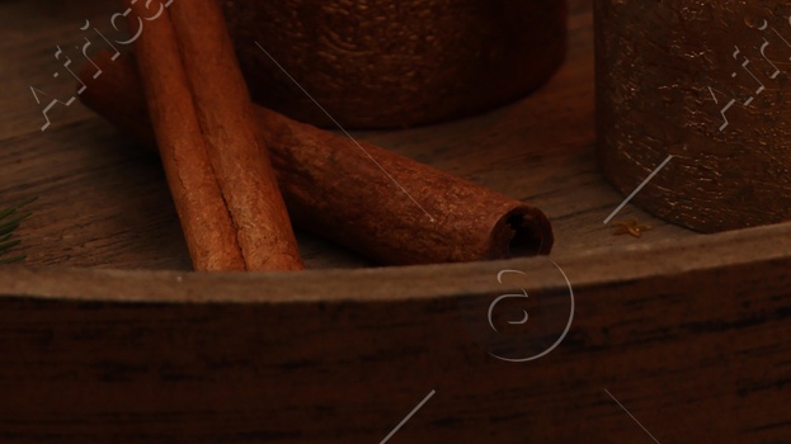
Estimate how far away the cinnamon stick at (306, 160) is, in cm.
113.9
